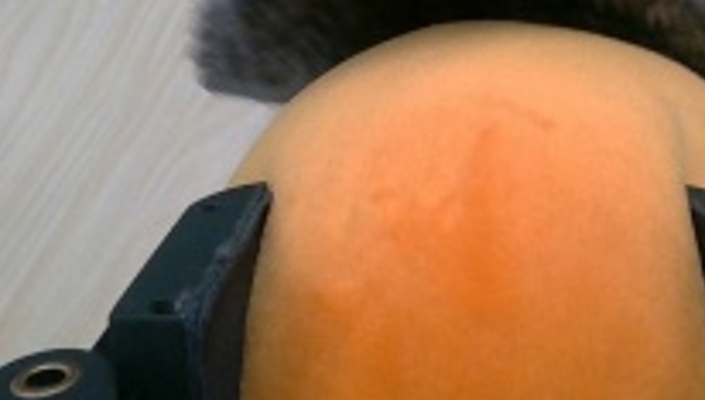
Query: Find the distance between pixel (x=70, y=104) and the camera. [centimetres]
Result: 30.8 cm.
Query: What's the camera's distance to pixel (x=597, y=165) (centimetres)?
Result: 8.9 cm.
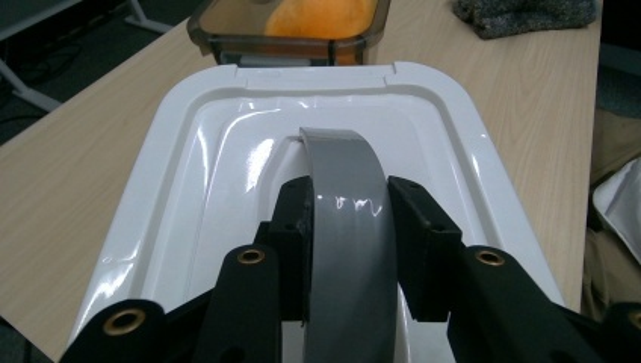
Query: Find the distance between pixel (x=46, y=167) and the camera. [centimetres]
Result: 36.4 cm.
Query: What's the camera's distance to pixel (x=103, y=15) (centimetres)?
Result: 213.8 cm.
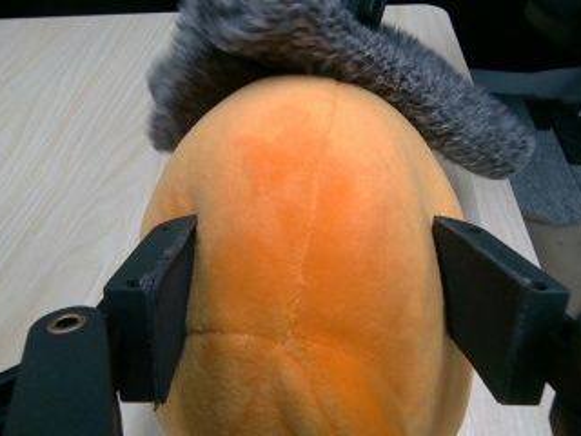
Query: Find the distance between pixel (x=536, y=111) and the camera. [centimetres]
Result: 134.3 cm.
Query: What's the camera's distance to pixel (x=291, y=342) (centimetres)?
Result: 7.7 cm.
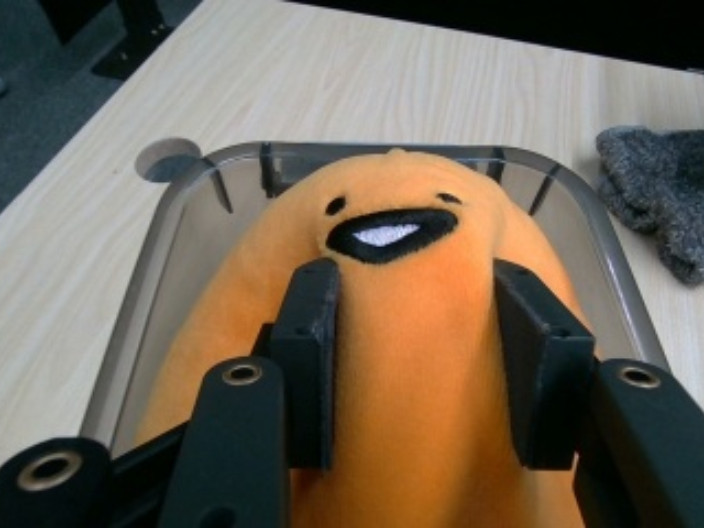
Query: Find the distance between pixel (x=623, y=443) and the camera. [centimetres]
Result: 5.9 cm.
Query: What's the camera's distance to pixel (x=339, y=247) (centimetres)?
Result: 10.8 cm.
